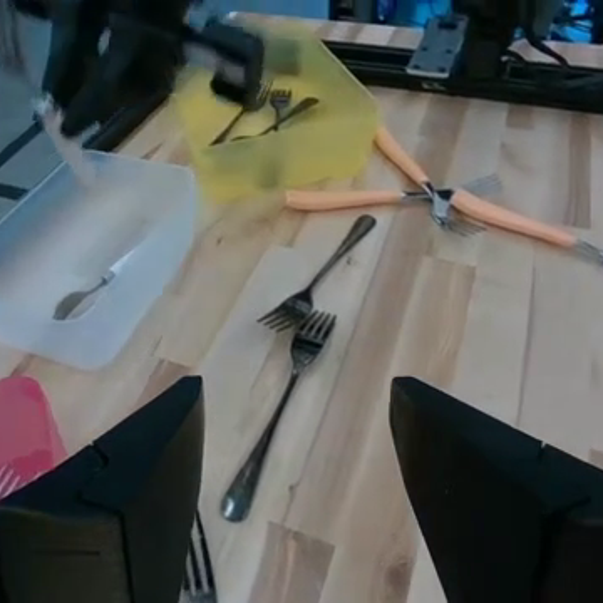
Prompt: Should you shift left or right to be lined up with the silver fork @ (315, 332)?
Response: Right

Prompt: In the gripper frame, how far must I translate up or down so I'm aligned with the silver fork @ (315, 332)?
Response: Down by 4.1 inches

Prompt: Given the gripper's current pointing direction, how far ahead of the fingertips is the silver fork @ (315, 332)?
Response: 11.2 inches

